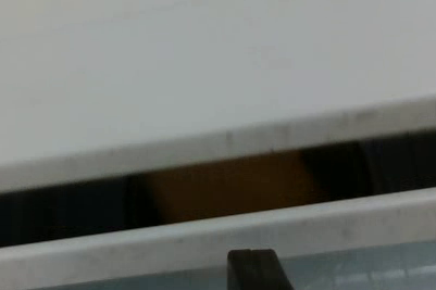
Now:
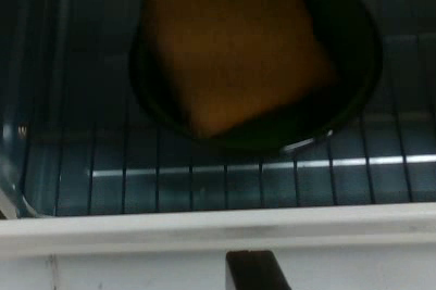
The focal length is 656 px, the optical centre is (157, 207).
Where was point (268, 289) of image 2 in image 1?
on the gripper
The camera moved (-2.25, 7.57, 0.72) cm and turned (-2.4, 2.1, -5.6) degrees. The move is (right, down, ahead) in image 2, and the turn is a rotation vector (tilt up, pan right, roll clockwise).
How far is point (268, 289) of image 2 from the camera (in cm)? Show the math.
In image 1: it moves with the camera, so can't triangulate
Depth ≈ 16.0 cm
